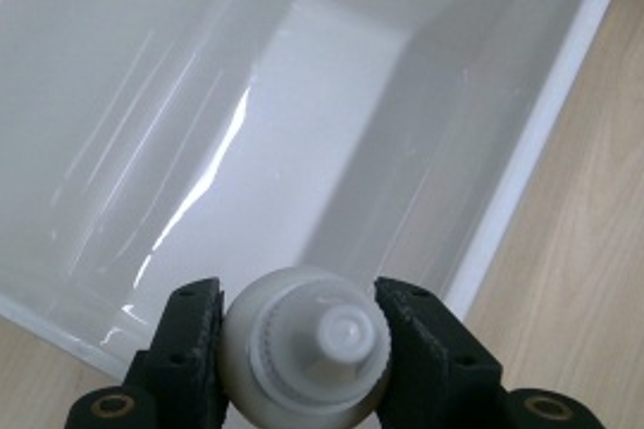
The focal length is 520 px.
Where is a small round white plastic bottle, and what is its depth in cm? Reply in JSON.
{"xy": [306, 356], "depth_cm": 7.9}
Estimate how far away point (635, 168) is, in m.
0.28
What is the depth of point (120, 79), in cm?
28.9
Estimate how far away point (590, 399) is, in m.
0.26
